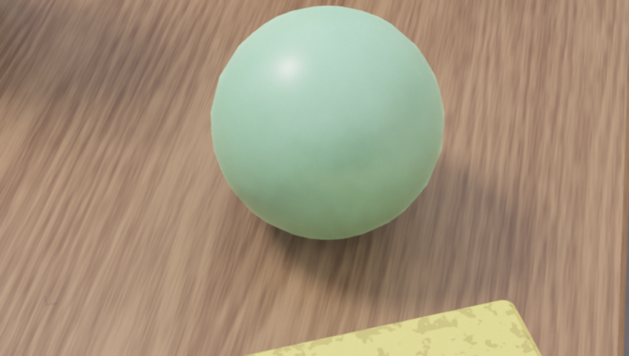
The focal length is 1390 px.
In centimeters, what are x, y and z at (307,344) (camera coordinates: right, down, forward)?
(-0.2, 4.2, 34.8)

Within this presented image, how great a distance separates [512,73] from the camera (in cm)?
47.1

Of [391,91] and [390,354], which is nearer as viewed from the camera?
[390,354]

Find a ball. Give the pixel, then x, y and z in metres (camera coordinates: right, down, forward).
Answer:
(327, 122), at (0.003, -0.015, 0.365)

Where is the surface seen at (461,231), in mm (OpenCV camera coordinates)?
(44, 16, 414)

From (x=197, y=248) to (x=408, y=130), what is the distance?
7.6cm

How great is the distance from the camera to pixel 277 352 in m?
0.346

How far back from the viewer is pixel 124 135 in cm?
44.5

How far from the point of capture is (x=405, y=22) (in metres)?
0.492

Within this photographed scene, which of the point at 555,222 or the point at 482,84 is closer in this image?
the point at 555,222

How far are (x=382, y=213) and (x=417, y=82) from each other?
0.122ft

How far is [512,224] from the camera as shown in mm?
416

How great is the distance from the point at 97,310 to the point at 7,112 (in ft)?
0.312

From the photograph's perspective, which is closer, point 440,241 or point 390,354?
point 390,354

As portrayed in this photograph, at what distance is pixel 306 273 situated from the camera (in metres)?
0.400

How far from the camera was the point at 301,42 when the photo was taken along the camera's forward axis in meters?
0.373

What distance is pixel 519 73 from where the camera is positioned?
47.1 cm

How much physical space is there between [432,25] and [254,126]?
138mm
